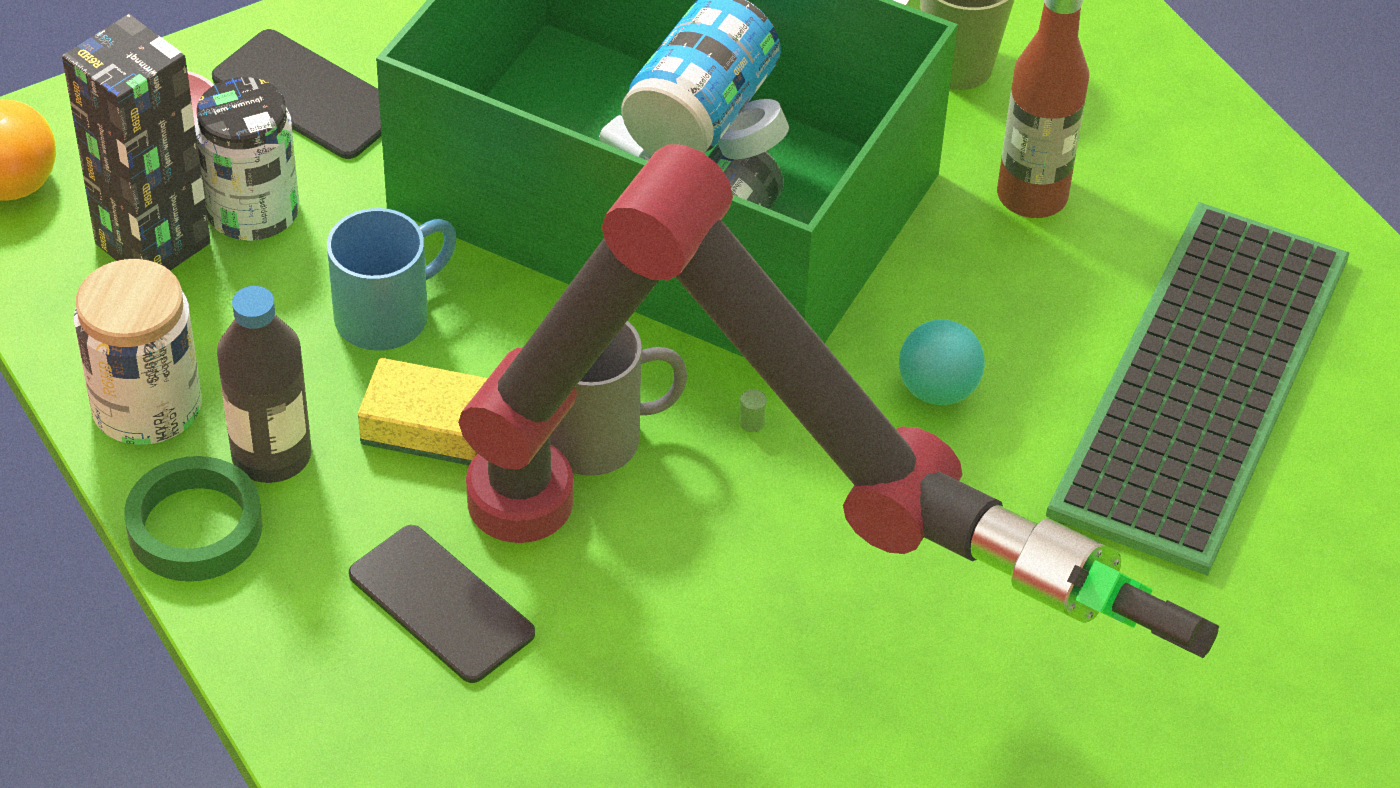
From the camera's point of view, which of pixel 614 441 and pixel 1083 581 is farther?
pixel 614 441

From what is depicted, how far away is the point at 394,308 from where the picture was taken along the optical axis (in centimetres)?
240.5

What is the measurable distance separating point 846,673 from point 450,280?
1.604 feet

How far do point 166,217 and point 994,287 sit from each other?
66.5cm

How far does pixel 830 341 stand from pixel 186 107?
1.760ft

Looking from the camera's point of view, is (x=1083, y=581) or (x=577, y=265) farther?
(x=577, y=265)

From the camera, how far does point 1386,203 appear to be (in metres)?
3.808

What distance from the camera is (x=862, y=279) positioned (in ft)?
8.160

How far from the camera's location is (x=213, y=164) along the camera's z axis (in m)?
2.446

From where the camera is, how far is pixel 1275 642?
2.279m

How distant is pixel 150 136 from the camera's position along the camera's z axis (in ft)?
7.777

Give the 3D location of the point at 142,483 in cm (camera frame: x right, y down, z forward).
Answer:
(-41.8, 6.7, 231.5)

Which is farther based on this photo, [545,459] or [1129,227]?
[1129,227]

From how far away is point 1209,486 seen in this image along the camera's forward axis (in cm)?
235.1

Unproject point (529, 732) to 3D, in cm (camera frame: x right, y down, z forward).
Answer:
(-12.2, 24.2, 220.9)

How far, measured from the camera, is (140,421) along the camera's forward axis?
2341mm

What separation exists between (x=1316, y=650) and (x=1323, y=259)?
0.382 m
